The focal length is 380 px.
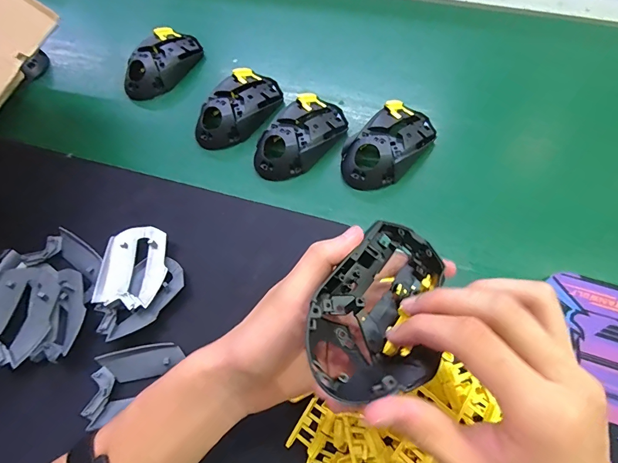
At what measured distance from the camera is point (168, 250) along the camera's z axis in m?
0.360

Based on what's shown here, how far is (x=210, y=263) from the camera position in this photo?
36.5 centimetres

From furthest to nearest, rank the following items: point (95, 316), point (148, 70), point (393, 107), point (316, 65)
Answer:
point (316, 65) > point (148, 70) > point (393, 107) > point (95, 316)

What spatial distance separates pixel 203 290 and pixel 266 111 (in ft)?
0.725

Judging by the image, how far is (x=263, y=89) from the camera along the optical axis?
0.451 m

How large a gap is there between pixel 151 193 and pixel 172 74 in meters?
0.184

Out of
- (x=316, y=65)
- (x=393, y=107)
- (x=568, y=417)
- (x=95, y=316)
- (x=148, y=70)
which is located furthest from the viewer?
(x=316, y=65)

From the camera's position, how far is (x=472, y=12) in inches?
20.62

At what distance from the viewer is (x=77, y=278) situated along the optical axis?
353 millimetres

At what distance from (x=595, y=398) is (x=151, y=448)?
0.243m

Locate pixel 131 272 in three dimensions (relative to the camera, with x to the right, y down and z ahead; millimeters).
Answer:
(-166, 38, 358)

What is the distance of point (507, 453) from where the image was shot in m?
0.166

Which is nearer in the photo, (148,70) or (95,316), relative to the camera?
(95,316)

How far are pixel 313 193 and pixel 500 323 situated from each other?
0.258m

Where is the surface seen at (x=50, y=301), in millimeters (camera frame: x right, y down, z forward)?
(-235, 63, 350)

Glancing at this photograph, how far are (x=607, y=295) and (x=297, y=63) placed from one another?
0.538 m

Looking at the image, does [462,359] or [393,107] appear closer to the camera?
[462,359]

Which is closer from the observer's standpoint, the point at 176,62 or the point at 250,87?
the point at 250,87

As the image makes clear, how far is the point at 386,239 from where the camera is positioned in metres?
0.251

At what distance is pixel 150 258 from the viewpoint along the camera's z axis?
1.172ft

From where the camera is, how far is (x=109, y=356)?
0.316 meters

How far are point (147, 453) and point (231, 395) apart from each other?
0.062 m

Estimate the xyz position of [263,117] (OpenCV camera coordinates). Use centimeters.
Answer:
(-5.3, -13.4, 44.3)
